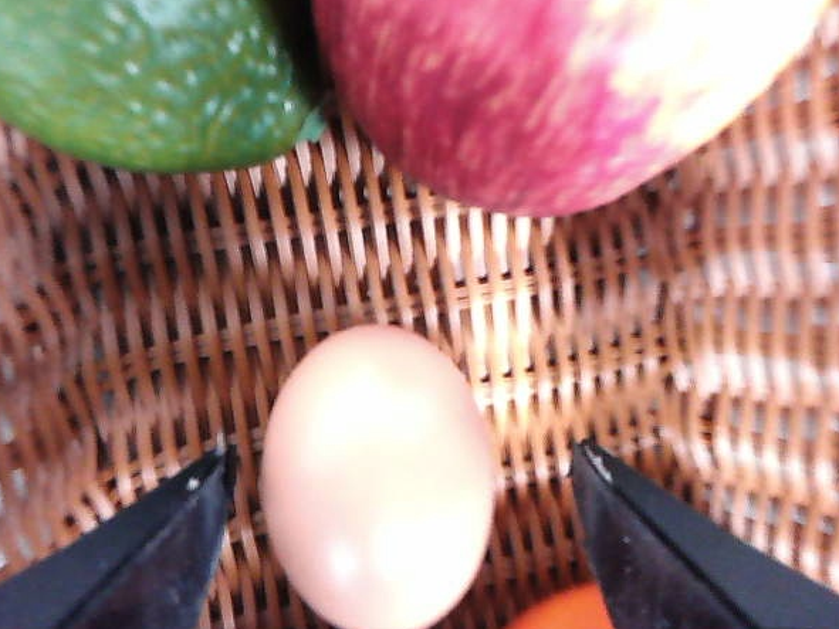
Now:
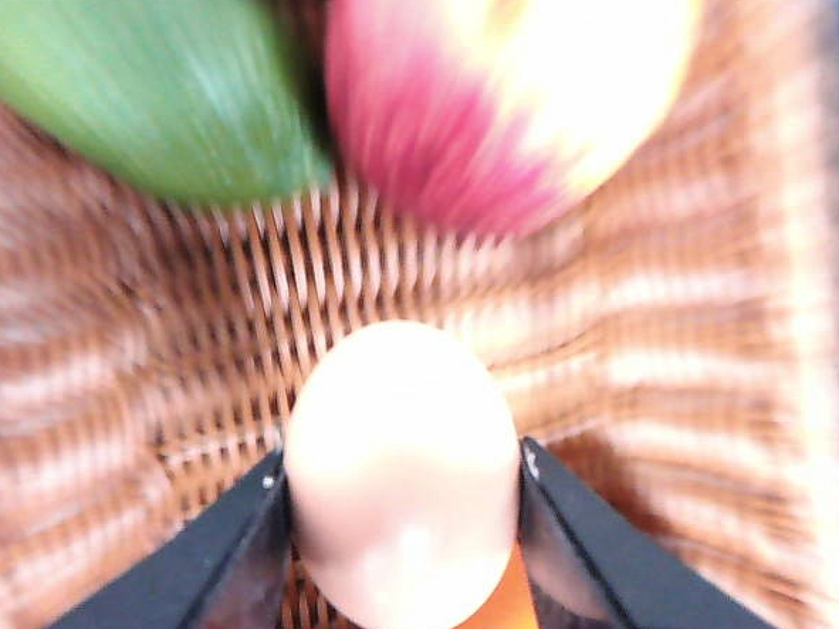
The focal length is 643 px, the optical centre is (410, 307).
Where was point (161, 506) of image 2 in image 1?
hidden
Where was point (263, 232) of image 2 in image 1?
[234, 193]
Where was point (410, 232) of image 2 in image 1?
[428, 195]
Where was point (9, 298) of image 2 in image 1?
out of view
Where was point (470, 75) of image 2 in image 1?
out of view
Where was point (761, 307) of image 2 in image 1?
out of view
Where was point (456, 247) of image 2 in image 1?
[485, 222]
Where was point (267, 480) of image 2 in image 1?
on the gripper
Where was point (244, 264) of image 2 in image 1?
[210, 236]
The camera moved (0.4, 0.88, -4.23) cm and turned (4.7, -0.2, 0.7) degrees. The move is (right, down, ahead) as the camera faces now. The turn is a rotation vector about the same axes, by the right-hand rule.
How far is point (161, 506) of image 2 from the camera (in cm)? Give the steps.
Same point in image 1: hidden, so can't triangulate
Depth by eye ≈ 18.1 cm
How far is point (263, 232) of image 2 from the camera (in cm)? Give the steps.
Same point in image 1: (234, 193)
Lens distortion: small
With the camera's turn undone = (234, 193) rotated by (-4.7, 0.2, -0.7) degrees = (237, 249)
Parallax in x = 237 - 263 = -26 px
Pixels from centre = 237 - 410 = -173 px
Depth = (focal length · move right - pixels from centre · move ahead) / parallax = (643 · 0.4 - (-173) · (-4.23)) / (-26) = (257.2 - 731.79) / (-26) = -474.59 / (-26) = 18.3 cm
